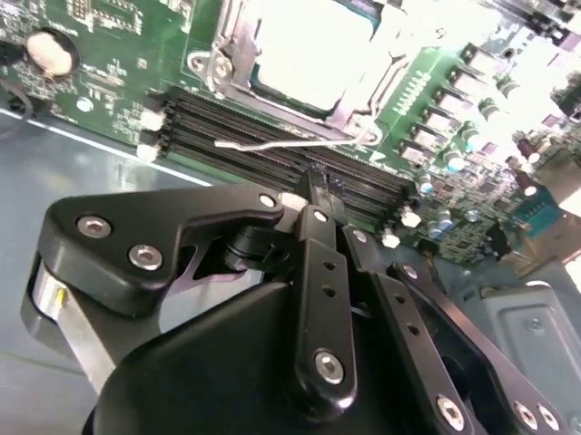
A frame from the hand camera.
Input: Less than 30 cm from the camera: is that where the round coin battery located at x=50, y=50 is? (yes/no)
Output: Yes
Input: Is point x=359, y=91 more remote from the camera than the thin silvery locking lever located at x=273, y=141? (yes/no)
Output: No
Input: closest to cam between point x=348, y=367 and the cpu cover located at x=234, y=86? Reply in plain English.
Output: Of point x=348, y=367 and the cpu cover located at x=234, y=86, the lower depth value goes to point x=348, y=367.
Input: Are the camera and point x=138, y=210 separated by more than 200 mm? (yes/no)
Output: No
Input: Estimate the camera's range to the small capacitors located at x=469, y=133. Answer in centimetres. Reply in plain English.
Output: In camera coordinates, the small capacitors located at x=469, y=133 has a depth of 17.7 cm.
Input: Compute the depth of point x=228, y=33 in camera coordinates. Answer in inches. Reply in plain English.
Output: Point x=228, y=33 has a depth from the camera of 6.1 in.
